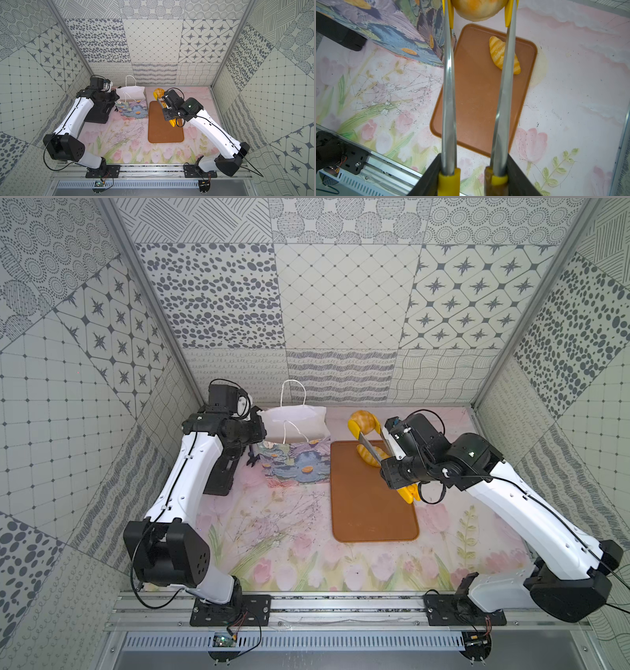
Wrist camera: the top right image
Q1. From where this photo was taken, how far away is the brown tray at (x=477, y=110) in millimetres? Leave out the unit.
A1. 365

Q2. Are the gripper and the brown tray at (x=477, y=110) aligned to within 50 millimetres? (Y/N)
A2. N

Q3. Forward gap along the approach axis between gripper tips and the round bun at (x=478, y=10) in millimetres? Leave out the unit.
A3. 51

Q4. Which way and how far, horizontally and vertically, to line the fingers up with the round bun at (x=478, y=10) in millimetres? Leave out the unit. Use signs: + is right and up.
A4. 5, 107

